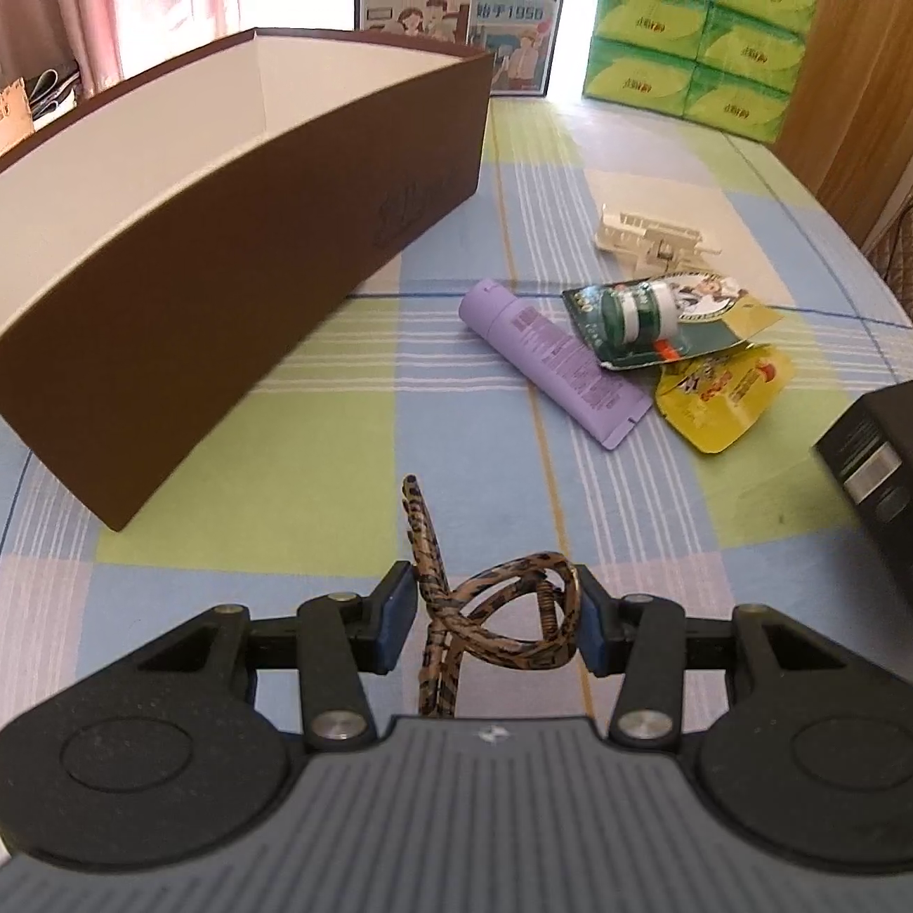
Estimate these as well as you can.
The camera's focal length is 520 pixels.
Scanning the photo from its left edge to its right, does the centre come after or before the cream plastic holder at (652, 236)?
before

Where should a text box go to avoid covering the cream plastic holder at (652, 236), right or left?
left

